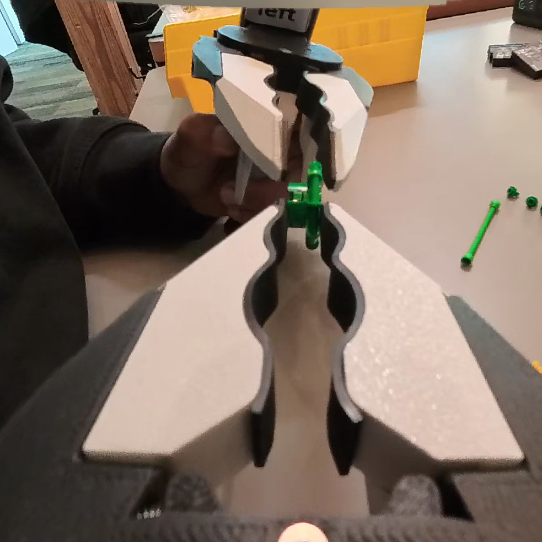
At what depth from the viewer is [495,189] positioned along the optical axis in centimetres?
31.7

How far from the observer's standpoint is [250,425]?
0.072 meters

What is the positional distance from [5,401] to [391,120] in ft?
1.275

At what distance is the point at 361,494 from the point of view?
0.181m

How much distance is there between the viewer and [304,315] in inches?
10.18

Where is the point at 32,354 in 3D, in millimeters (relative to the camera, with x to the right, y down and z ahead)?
(-115, 39, 231)

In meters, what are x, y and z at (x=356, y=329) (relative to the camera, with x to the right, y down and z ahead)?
(0.017, 0.011, 0.087)

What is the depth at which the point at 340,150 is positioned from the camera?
0.162m

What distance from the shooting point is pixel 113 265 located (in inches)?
12.95

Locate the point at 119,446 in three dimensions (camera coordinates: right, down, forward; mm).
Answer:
(-21, 25, 69)

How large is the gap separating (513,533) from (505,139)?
1.281ft

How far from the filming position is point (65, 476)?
6.6 cm

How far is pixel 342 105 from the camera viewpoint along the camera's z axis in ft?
0.622

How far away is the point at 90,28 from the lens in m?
1.695
